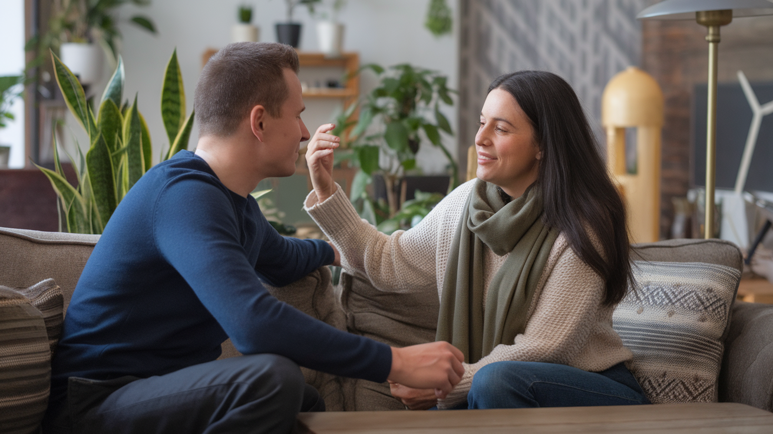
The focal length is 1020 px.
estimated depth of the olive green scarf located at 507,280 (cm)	208.1
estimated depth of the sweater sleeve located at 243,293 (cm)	166.8
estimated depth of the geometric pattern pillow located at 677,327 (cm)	221.6
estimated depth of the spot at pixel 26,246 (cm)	208.4
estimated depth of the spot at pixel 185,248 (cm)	169.9
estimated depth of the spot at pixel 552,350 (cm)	201.1
